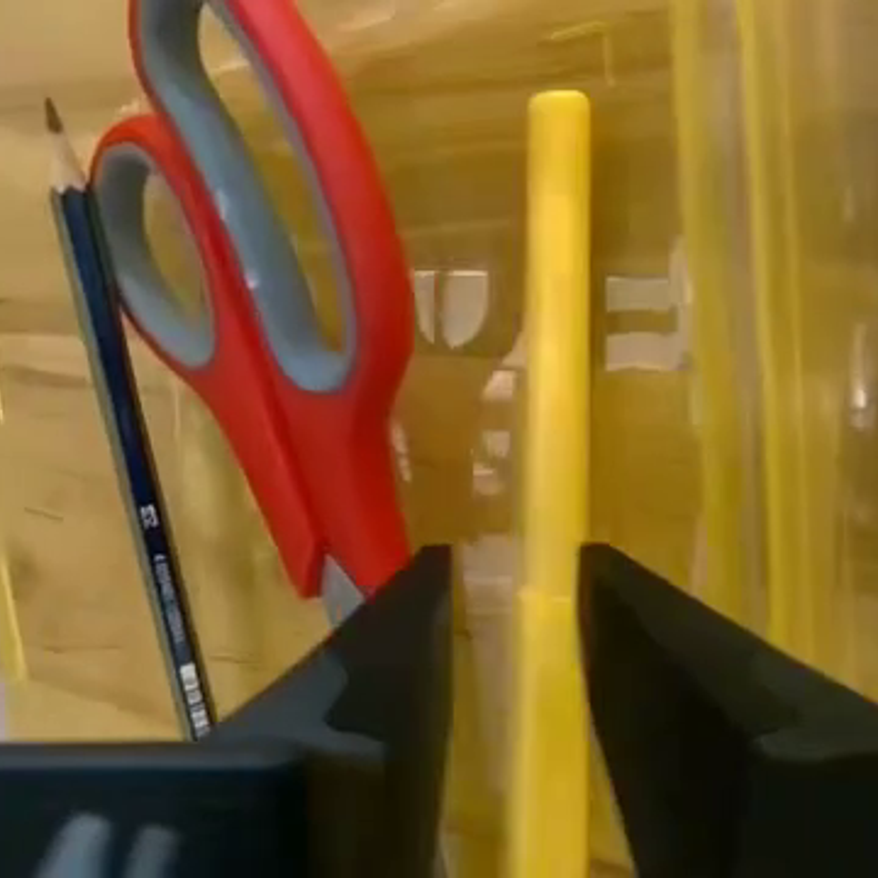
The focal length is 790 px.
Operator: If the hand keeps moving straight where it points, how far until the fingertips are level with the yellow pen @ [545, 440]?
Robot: For the fingertips to be even with the yellow pen @ [545, 440], the arm must advance 0.5 in.
